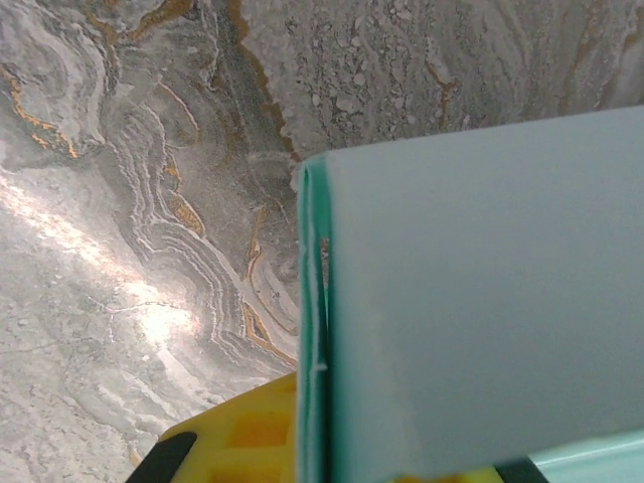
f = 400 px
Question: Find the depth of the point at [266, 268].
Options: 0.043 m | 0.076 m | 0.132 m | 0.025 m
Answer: 0.132 m

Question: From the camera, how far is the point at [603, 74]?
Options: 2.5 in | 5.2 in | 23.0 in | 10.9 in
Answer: 5.2 in

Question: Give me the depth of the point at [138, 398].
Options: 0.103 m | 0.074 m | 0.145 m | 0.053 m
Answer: 0.145 m

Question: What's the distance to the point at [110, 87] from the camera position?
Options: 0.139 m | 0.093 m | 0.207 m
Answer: 0.093 m

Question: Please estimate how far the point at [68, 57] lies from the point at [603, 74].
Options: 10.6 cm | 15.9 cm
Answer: 15.9 cm

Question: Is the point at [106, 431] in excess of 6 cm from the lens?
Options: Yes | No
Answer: Yes

